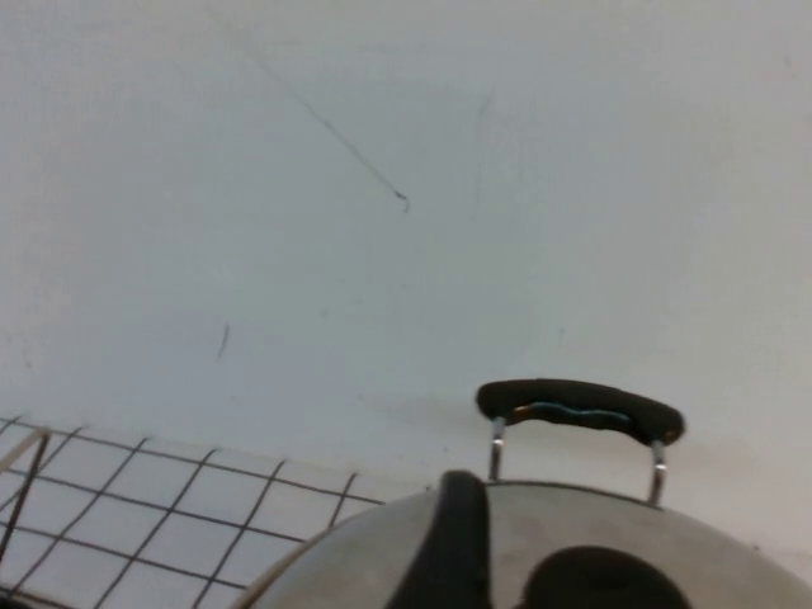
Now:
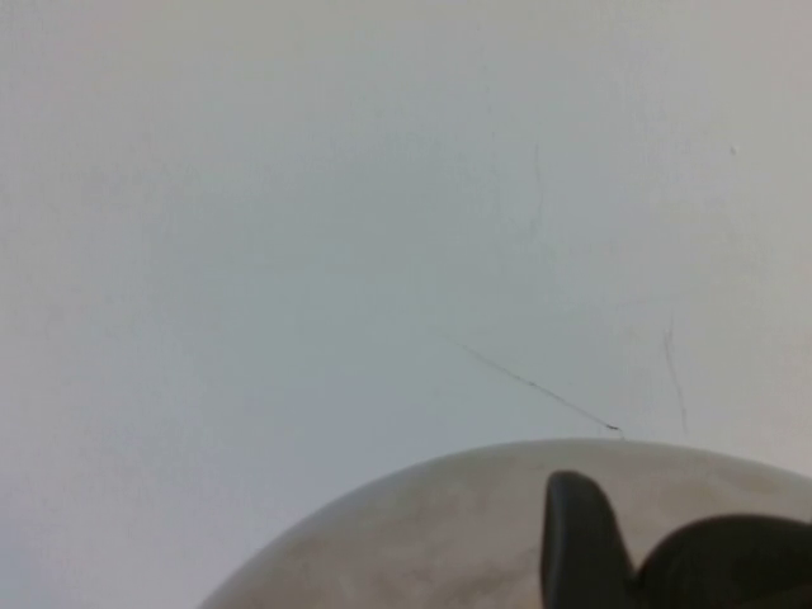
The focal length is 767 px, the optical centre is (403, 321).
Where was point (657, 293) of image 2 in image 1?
[494, 40]
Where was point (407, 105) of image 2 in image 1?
out of view
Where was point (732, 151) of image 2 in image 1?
out of view
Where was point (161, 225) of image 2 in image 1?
out of view
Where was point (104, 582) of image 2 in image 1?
out of view
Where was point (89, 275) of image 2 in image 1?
out of view
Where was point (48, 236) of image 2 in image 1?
out of view
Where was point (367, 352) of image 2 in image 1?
[141, 16]
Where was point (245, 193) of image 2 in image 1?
out of view
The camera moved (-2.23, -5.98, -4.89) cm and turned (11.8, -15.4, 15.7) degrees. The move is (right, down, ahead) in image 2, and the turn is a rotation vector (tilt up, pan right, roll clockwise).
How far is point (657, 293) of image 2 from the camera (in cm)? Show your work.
In image 1: (494, 40)
Lens distortion: small
Corrected for the turn = (494, 40) rotated by (-11.8, 15.4, -15.7) degrees = (641, 155)
Shift in y = 155 - 293 = -138 px
Pixels from centre = 155 - 321 = -166 px
Depth = (focal length · move down - pixels from centre · move ahead) / shift = (767 · (-5.98) - (-166) · (-4.89)) / (-138) = (-4586.66 - 811.74) / (-138) = -5398.4 / (-138) = 39.1 cm
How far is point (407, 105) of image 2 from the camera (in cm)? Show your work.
In image 1: out of view, so can't triangulate
Depth ≈ 39.8 cm
